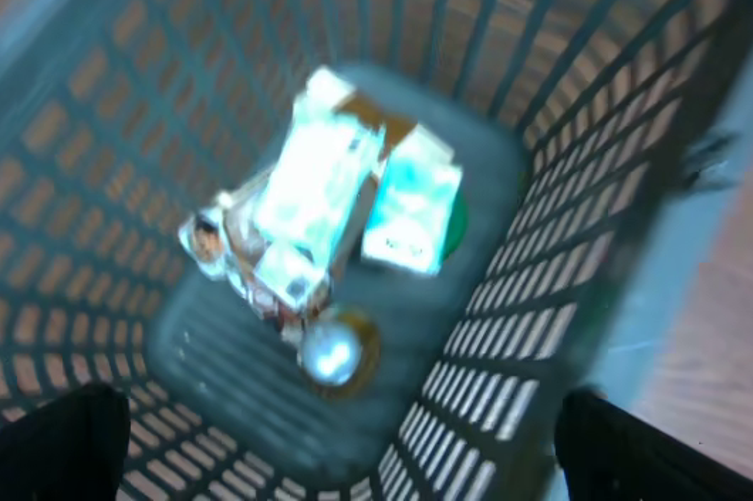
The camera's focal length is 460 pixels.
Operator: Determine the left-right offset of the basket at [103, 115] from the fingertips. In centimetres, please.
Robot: 13 cm left.
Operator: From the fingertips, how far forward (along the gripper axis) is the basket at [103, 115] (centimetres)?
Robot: 20 cm.
